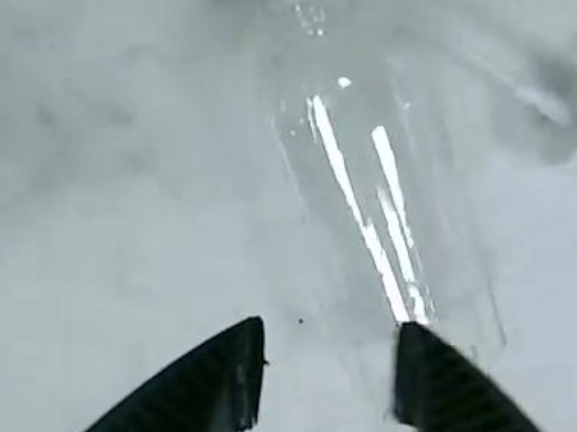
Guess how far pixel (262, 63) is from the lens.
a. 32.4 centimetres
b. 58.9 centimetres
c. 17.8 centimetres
c
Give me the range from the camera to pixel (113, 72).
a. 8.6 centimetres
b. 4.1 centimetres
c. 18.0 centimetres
c
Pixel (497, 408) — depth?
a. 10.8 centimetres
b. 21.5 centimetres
a
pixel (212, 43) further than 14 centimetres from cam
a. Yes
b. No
a
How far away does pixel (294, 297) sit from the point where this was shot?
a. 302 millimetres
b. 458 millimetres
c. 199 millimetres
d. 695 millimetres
c
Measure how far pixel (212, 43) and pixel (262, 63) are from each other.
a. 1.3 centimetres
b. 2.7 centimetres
a
